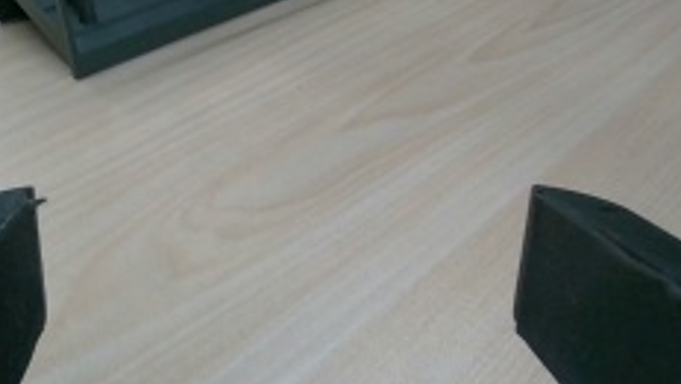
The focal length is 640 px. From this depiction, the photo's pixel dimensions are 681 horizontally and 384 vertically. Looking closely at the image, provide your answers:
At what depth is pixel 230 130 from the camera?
0.256 m

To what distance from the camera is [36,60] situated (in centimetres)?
29.6

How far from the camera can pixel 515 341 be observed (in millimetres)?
184

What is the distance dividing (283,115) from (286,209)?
0.061 metres

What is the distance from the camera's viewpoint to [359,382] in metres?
0.169

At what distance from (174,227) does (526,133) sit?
0.145 meters

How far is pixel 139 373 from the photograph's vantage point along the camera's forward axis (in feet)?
0.536

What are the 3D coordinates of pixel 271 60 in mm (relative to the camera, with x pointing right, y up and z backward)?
(-34, 64, -307)

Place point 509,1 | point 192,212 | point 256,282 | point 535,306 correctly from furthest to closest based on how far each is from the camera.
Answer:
point 509,1 → point 192,212 → point 256,282 → point 535,306

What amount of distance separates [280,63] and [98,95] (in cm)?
8.7

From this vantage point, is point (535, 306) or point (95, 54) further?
point (95, 54)

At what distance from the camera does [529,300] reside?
0.334 feet

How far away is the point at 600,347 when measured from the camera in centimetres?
8.8

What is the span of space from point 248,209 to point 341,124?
6.6 centimetres

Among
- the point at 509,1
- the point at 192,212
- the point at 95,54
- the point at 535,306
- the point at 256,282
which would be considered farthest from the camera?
the point at 509,1

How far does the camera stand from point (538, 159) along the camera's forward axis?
25.4cm

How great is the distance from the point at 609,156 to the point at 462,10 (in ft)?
0.458

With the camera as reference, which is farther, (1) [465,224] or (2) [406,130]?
(2) [406,130]

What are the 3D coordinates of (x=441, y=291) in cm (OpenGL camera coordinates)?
(2.9, -2.9, -19.7)

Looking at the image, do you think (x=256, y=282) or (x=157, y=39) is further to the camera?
(x=157, y=39)

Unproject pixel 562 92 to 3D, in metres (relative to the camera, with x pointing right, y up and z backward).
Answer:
(0.094, 0.044, -0.295)

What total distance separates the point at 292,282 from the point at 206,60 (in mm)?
152

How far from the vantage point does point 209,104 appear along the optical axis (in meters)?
0.272
